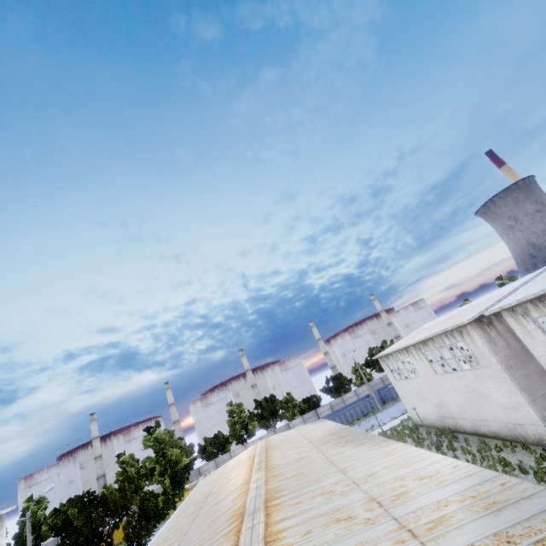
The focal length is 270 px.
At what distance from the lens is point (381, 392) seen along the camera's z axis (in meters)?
48.7

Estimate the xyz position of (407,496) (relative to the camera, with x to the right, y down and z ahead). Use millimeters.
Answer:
(3561, 5934, 7234)

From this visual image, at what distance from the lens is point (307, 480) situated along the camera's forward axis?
11000mm

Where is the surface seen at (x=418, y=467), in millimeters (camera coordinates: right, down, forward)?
(4691, 6287, 8805)

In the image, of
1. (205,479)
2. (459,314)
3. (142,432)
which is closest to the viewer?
(459,314)

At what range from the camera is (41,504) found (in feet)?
158

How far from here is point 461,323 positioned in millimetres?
18328

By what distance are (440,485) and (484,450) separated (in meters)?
16.4

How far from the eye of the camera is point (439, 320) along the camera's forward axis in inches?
1129

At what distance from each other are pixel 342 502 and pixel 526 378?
635 inches

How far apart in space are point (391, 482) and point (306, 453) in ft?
27.4

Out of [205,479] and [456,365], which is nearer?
[205,479]

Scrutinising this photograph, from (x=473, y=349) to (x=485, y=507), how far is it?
15786mm

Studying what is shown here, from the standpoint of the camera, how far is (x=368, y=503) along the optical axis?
7.54 meters

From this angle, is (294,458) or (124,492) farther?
(124,492)

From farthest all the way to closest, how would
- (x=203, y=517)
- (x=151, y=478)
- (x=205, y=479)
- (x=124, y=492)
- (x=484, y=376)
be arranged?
1. (x=151, y=478)
2. (x=205, y=479)
3. (x=124, y=492)
4. (x=484, y=376)
5. (x=203, y=517)

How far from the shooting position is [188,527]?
12.7 metres

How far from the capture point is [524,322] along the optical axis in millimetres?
14703

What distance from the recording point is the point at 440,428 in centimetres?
2578

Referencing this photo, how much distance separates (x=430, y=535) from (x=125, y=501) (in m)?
23.0

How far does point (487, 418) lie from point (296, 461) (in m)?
15.2

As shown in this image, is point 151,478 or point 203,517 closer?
point 203,517

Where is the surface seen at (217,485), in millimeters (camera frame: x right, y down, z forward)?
(-3752, 14290, 18328)
